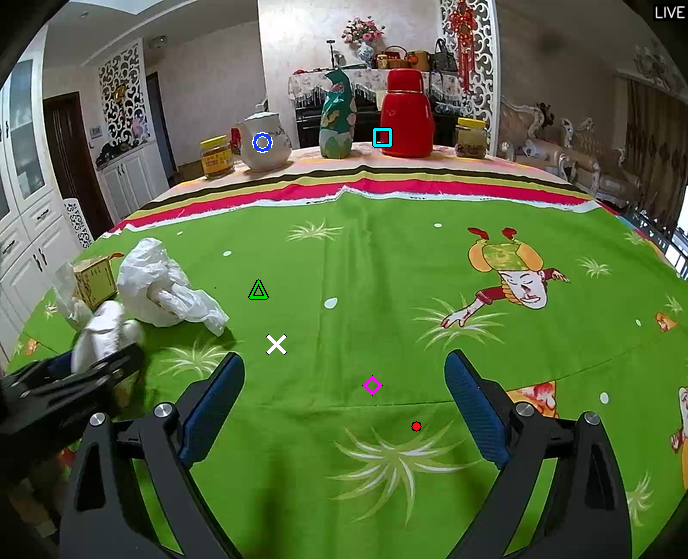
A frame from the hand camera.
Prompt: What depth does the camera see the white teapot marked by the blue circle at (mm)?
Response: The camera is separated from the white teapot marked by the blue circle by 522 mm.

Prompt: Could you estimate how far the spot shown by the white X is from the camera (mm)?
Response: By my estimate, the spot shown by the white X is 189 mm from the camera.

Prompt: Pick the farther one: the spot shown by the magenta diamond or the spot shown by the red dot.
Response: Comparing the spot shown by the red dot and the spot shown by the magenta diamond, the more distant object is the spot shown by the magenta diamond.

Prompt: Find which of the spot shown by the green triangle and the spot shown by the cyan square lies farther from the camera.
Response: Between the spot shown by the green triangle and the spot shown by the cyan square, the one lying at greater depth is the spot shown by the cyan square.

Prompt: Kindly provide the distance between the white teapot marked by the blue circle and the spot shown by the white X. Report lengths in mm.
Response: As the crow flies, the white teapot marked by the blue circle to the spot shown by the white X is 515 mm.

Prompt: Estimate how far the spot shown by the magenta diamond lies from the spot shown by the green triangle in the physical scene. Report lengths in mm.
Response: The Euclidean distance from the spot shown by the green triangle to the spot shown by the magenta diamond measures 142 mm.

